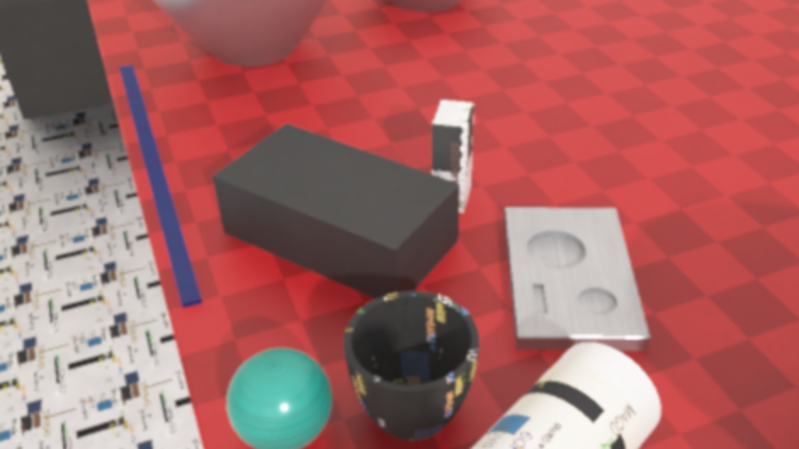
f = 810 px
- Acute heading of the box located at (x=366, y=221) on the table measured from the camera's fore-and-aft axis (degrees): 56 deg
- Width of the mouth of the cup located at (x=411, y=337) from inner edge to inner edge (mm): 49 millimetres
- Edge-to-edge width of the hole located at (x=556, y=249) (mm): 31 millimetres
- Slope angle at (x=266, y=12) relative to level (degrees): 63 deg
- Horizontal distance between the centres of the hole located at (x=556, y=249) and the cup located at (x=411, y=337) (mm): 123 millimetres
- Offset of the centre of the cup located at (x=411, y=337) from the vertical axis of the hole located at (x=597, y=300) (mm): 108 millimetres
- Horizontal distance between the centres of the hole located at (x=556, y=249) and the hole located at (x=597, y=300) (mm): 42 millimetres
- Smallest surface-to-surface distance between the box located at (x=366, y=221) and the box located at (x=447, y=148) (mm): 17 millimetres
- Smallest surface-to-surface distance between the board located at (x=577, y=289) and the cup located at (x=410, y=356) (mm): 37 millimetres
